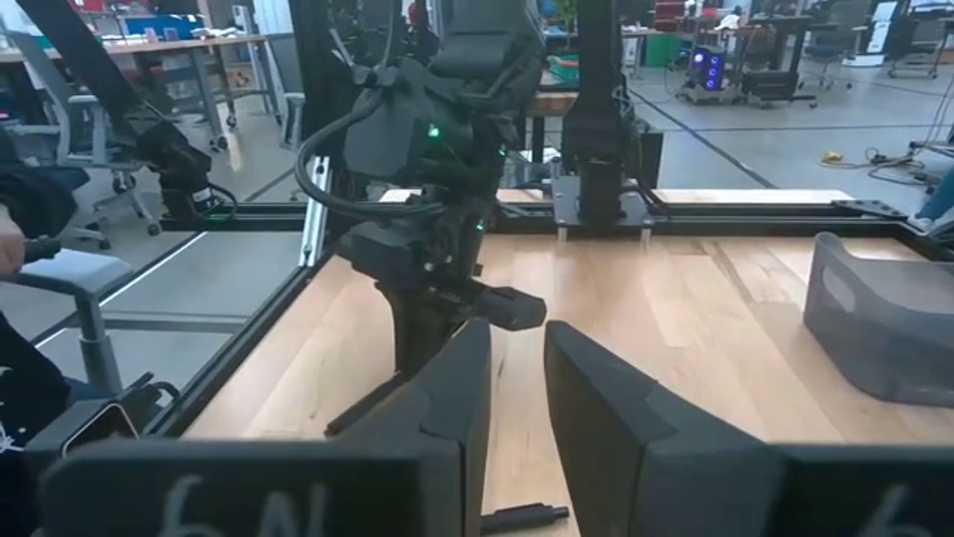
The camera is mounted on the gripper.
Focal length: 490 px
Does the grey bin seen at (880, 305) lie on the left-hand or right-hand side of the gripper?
right

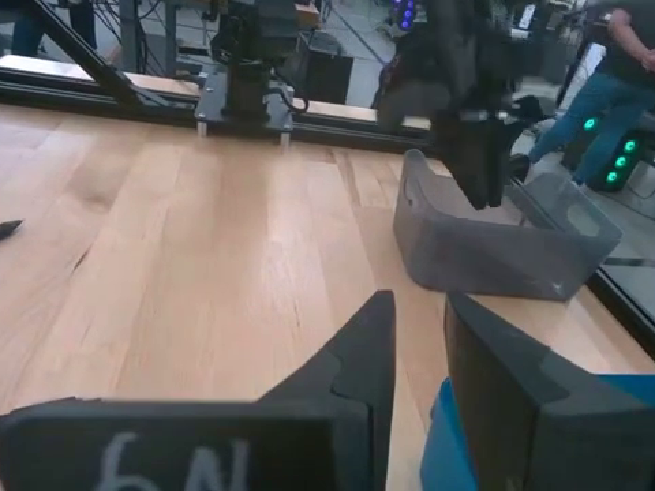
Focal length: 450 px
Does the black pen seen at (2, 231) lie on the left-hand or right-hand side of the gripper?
left

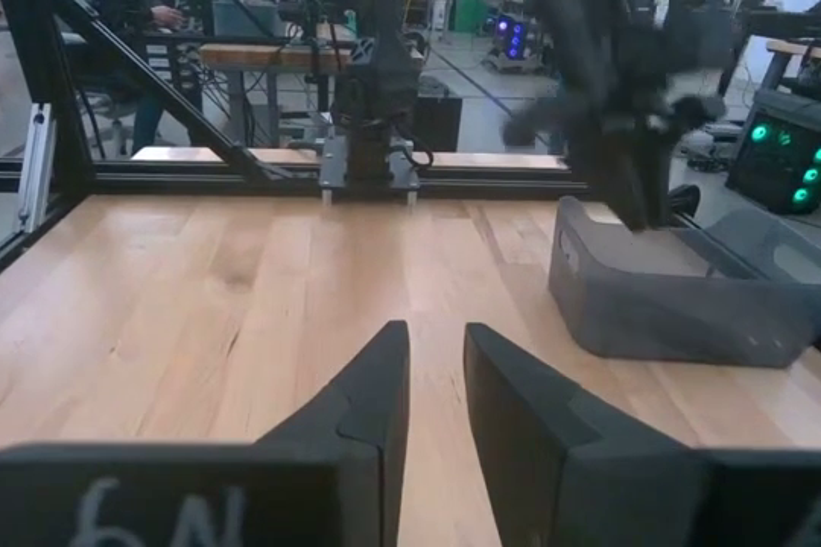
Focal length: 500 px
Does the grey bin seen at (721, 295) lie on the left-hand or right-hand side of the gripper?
right

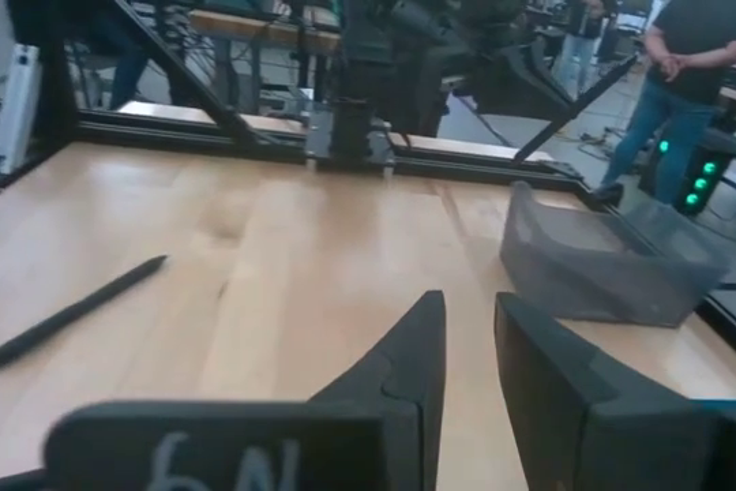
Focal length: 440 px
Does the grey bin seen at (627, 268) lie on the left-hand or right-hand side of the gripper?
right

